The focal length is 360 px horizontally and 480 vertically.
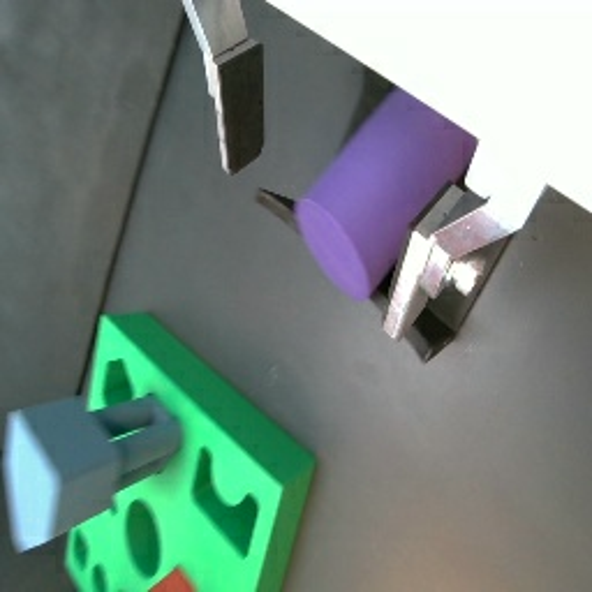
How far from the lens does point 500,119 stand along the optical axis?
0.064m

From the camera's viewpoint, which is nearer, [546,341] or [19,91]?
[546,341]

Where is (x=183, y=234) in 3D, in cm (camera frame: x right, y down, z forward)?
(-10.5, -4.8, 36.2)

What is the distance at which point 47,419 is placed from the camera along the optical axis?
0.237 meters

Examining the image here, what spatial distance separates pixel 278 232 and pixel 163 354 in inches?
5.47

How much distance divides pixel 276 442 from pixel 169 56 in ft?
0.974

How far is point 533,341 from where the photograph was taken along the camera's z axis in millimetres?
205

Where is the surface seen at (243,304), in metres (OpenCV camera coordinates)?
(-0.040, 0.004, 0.321)

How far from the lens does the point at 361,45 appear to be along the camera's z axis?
0.077m

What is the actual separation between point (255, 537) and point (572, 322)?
221mm

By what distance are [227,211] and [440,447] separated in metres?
0.224

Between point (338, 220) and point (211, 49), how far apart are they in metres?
0.071

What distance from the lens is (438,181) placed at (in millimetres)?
174

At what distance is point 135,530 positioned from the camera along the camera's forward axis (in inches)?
13.76

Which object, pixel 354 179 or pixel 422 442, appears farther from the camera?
pixel 422 442

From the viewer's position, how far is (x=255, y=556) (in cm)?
25.5

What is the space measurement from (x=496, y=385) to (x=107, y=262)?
1.308 ft

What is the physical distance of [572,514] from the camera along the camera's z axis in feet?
0.645

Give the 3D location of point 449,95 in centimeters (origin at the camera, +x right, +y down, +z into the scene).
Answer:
(3.1, -2.9, 6.9)

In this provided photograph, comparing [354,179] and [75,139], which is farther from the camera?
[75,139]

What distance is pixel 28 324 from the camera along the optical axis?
1.403 feet

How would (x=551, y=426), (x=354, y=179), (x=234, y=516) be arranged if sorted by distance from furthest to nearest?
(x=234, y=516) > (x=551, y=426) > (x=354, y=179)

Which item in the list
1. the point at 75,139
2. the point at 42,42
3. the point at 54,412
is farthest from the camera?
the point at 75,139
